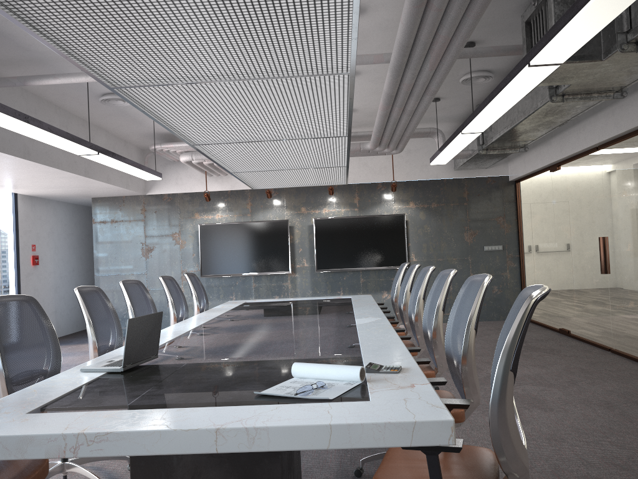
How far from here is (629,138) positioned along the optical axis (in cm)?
589

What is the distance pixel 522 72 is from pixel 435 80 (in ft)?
4.42

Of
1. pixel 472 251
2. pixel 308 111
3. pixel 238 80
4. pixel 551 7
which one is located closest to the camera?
pixel 238 80

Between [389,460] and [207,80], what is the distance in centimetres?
213

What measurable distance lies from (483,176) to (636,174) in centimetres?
401

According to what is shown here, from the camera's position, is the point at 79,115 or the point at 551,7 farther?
the point at 79,115

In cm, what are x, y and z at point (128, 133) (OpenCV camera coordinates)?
(-298, -166, 865)

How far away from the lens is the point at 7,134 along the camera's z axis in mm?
5897

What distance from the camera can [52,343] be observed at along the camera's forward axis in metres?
3.50

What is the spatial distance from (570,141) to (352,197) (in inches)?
151

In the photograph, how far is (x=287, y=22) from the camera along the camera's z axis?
2353 millimetres

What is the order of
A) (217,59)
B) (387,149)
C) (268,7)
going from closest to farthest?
1. (268,7)
2. (217,59)
3. (387,149)

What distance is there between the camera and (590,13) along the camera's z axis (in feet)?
9.00

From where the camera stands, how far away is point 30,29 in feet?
7.40

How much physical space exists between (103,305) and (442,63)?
3317 millimetres

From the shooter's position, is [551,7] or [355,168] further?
[355,168]

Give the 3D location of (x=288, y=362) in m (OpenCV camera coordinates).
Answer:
(-0.17, 0.66, 2.98)

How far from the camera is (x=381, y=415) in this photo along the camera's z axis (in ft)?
6.34

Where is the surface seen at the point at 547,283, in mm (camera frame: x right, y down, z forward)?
(3509, 675, 8490)

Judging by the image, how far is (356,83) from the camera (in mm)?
6651

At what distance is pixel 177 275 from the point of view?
32.6 ft

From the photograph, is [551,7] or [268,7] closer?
[268,7]

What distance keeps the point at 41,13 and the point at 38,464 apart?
1900mm
